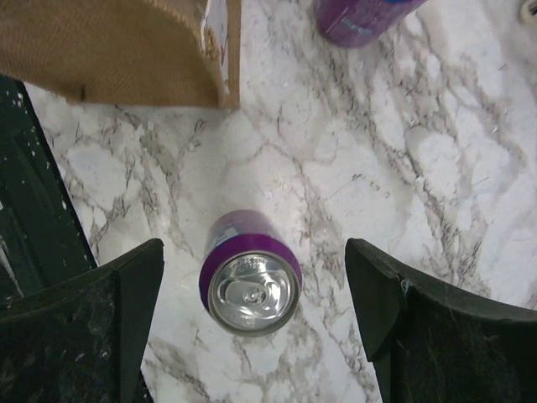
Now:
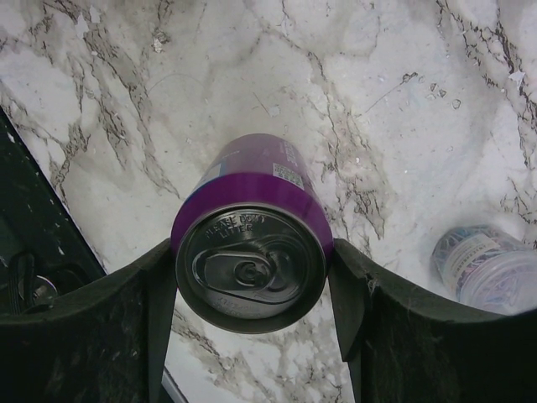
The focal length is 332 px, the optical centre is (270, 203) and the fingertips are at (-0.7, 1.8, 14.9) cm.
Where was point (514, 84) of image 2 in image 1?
[420, 184]
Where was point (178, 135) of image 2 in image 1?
[198, 208]
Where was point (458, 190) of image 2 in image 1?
[392, 252]
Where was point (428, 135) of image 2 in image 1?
[370, 214]
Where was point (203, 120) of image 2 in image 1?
[218, 198]
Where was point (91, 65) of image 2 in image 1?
[141, 157]
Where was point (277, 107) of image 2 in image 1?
[270, 192]
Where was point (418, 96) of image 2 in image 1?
[362, 189]
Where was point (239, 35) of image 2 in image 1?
[248, 145]
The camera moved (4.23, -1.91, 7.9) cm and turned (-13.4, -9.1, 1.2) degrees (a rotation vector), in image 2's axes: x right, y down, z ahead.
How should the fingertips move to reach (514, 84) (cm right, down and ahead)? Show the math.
Match in image 1: (420, 184)
Lens distortion: too large to triangulate
Estimated depth ≈ 20.0 cm
Right of the camera ≈ 15.0 cm
Down from the camera ≈ -7.3 cm
Offset = (right, down, depth) - fingertips = (15.0, -7.3, 20.0) - (-0.7, 1.8, 14.9) = (15.7, -9.1, 5.1) cm
Would closing now pinch that exact spot? no
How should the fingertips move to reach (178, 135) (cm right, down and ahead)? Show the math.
Match in image 1: (198, 208)
Lens distortion: small
With the camera's turn undone = (198, 208) rotated by (13.4, 9.1, -1.2) degrees = (250, 131)
Parallax in x = 250 - 178 = 72 px
Pixels from centre = 250 - 270 = -20 px
Depth = (focal length × move right - pixels from centre × move ahead) / parallax = (332 × 4.23 - (-20) × 7.9) / 72 = (1404.36 - (-158)) / 72 = 1562.36 / 72 = 21.7 cm
Right of the camera = (x - centre x) × depth / focal length = (178 - 270) × 21.7 / 332 = -6.0 cm
Down from the camera = (y - centre y) × depth / focal length = (135 - 203) × 21.7 / 332 = -4.4 cm
Offset = (right, down, depth) - fingertips = (-6.0, -4.4, 21.7) - (-0.7, 1.8, 14.9) = (-5.3, -6.2, 6.8) cm
Would closing now pinch that exact spot? no
